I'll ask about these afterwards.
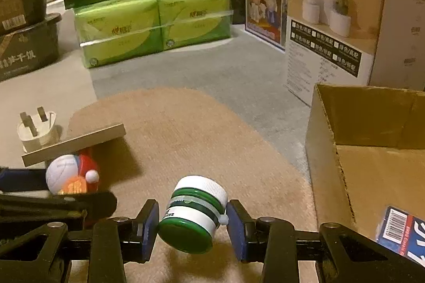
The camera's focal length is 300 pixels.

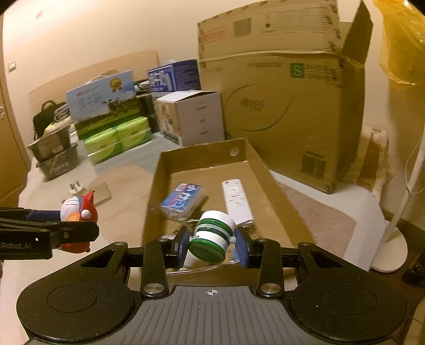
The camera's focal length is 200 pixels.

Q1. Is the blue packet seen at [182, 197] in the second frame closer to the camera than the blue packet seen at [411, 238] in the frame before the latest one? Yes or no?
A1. No.

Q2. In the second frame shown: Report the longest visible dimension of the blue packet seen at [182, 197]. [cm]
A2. 9 centimetres.

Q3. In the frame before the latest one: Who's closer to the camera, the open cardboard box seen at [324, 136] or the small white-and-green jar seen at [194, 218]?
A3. The small white-and-green jar.

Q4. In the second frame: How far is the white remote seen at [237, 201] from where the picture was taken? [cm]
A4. 35 centimetres.

